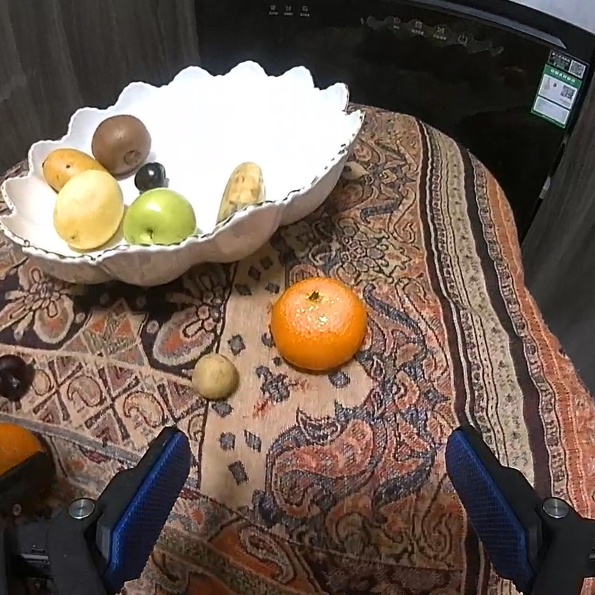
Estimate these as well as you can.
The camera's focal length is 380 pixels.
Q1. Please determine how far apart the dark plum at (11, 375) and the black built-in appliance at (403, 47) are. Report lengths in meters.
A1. 0.506m

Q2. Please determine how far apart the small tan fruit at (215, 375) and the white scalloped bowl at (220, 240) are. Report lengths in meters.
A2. 0.065m

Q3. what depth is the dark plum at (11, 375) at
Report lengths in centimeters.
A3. 17.2cm

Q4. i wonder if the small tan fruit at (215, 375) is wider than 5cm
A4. No

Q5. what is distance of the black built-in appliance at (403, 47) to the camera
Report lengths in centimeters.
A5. 35.7cm

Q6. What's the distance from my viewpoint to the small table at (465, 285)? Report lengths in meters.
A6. 0.231m

